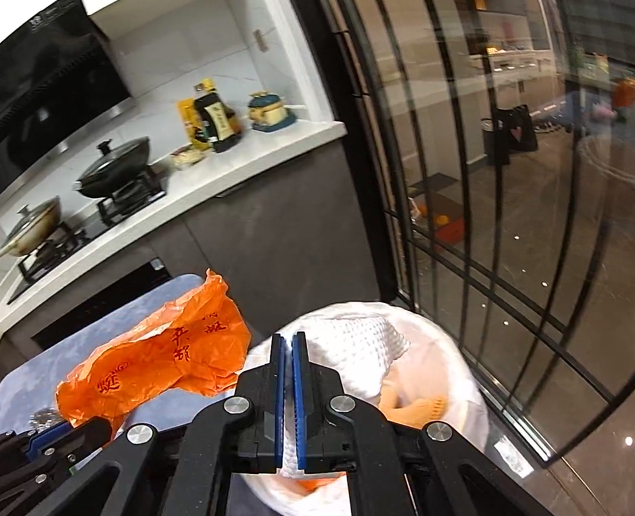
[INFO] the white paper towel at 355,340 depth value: 13.6cm.
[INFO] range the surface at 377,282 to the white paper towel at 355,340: 110.9cm.
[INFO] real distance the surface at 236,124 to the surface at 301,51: 42.5cm.
